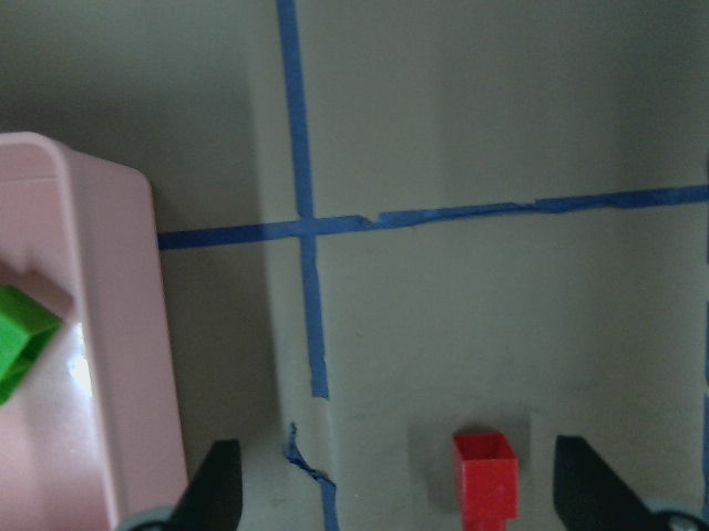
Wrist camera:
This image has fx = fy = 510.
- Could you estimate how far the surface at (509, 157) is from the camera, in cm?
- 29.0cm
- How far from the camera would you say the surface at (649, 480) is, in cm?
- 32.1cm
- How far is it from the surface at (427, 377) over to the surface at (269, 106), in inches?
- 7.2in
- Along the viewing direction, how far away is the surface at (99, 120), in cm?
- 28.5cm
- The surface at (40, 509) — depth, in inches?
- 12.5in
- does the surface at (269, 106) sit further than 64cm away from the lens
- No
